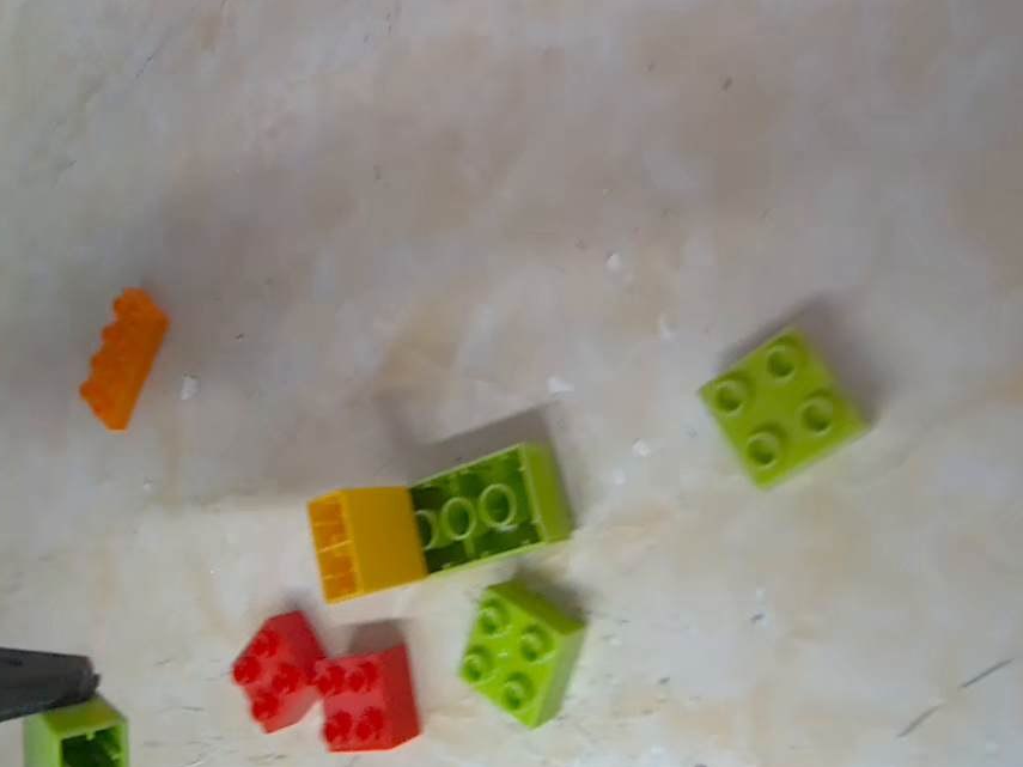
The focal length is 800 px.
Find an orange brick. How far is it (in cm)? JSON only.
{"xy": [126, 355], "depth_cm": 40.8}
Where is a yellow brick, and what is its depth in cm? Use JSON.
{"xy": [364, 541], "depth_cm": 25.8}
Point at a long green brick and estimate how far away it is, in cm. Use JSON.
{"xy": [489, 499], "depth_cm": 27.2}
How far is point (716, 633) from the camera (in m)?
0.246
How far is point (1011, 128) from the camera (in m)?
0.211
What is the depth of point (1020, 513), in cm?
20.4
